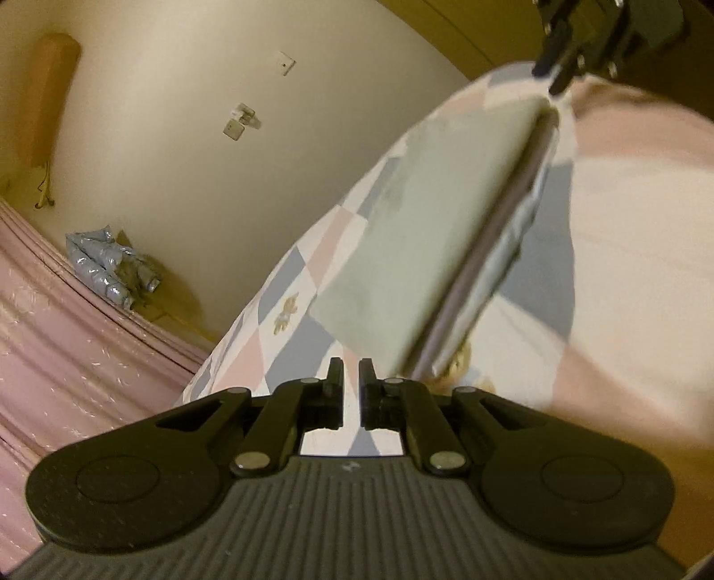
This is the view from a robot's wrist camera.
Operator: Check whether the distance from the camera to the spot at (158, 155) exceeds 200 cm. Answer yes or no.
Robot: no
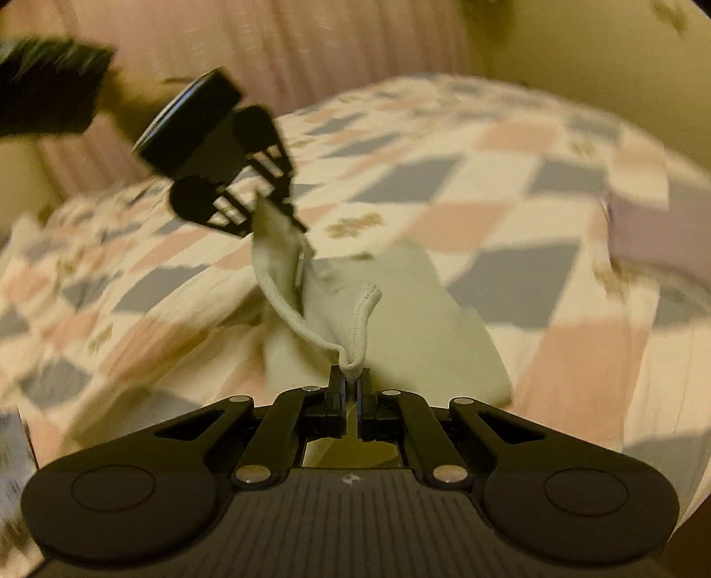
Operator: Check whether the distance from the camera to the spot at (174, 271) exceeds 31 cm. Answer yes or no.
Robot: yes
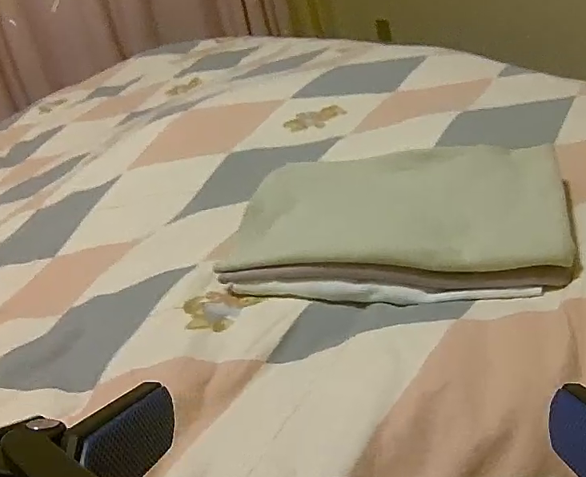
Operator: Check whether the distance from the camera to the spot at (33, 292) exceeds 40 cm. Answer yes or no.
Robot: yes
